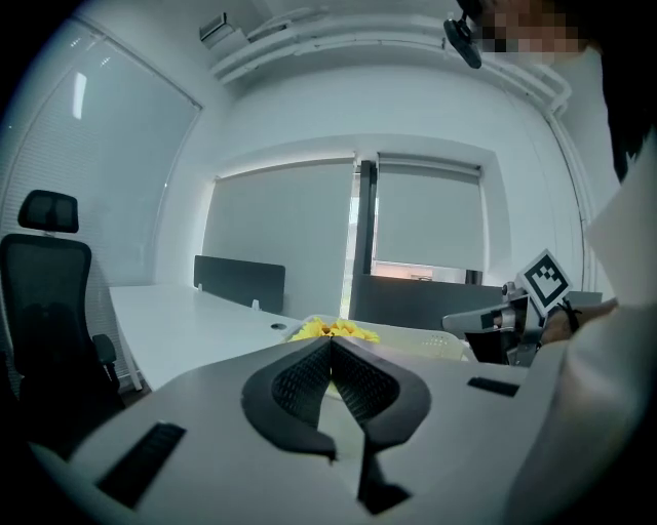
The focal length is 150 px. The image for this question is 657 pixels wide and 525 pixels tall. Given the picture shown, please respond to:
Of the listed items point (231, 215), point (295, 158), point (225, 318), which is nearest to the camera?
point (225, 318)

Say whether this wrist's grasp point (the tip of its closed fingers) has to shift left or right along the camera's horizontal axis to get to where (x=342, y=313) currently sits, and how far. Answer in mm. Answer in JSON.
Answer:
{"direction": "right", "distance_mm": 68}

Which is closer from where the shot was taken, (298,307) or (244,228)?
(298,307)

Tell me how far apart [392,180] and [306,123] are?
66.3 cm

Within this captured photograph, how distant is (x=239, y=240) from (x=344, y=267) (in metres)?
0.76

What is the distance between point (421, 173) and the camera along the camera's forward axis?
80.1 centimetres

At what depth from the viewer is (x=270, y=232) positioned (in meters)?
0.95

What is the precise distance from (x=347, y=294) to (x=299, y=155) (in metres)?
0.96

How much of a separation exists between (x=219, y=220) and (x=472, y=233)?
1789 millimetres

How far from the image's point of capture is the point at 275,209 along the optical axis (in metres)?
0.96

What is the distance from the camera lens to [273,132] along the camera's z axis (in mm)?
849

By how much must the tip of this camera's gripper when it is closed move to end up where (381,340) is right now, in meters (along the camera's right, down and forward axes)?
(0.124, 0.144, 0.243)

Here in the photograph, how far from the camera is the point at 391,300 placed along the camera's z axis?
1.887 ft

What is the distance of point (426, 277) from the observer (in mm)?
854

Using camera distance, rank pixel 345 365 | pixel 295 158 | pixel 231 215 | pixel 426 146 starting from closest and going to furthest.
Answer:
pixel 345 365 → pixel 426 146 → pixel 295 158 → pixel 231 215

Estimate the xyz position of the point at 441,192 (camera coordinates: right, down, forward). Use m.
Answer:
(0.684, -0.423, 0.769)

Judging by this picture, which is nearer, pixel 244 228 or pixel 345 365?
pixel 345 365

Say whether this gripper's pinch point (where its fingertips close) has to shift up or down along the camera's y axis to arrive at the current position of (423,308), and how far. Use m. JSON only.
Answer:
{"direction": "down", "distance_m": 0.128}

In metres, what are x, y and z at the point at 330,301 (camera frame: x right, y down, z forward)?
(0.008, 0.220, 0.837)

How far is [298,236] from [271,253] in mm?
209

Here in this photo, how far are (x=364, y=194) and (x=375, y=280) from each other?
59.8 centimetres

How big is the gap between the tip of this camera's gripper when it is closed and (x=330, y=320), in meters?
0.30

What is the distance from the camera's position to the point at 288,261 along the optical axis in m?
0.91

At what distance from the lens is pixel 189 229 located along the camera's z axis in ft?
3.35

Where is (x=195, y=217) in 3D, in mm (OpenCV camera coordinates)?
(-1130, -377, 1056)

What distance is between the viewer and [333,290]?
83.8 centimetres

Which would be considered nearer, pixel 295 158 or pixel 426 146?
pixel 426 146
